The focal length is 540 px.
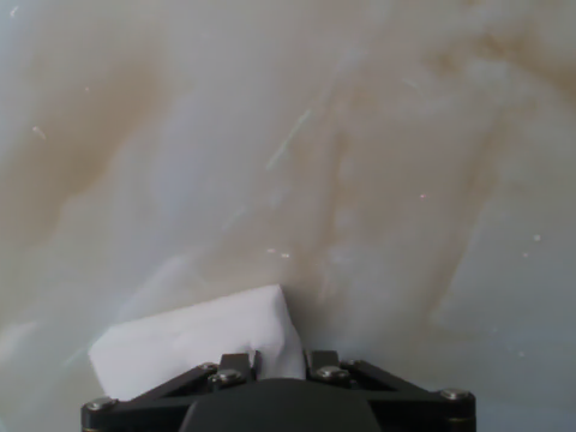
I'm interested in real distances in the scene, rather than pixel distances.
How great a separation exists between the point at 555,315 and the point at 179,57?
217 mm

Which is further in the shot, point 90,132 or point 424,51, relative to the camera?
point 90,132

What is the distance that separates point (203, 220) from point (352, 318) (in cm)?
9.1

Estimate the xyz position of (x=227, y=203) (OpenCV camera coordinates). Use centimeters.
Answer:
(-3.0, -0.6, 27.1)

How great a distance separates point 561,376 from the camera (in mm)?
270

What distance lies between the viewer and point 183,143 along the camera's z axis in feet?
0.872

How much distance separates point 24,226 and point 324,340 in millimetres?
170

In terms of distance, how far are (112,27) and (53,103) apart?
0.162ft

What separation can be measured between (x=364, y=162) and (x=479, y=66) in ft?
0.213

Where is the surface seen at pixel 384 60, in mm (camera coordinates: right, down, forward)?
(43, -70, 243)

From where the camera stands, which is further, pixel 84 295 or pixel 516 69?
pixel 84 295

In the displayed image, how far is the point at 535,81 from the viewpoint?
23.6 cm

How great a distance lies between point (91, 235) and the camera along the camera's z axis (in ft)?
0.937

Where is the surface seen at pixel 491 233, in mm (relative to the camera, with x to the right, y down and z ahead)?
(96, 8, 256)

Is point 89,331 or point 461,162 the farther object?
point 89,331

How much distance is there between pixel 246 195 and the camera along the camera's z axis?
26.8 centimetres

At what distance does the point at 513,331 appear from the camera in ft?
0.877

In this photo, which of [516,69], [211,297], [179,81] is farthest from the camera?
[211,297]

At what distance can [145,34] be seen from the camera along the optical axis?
0.254 meters

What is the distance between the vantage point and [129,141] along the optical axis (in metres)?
0.269

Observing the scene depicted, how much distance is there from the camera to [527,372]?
272 millimetres

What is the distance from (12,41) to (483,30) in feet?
0.721

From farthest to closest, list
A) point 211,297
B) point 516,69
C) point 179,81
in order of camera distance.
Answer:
1. point 211,297
2. point 179,81
3. point 516,69
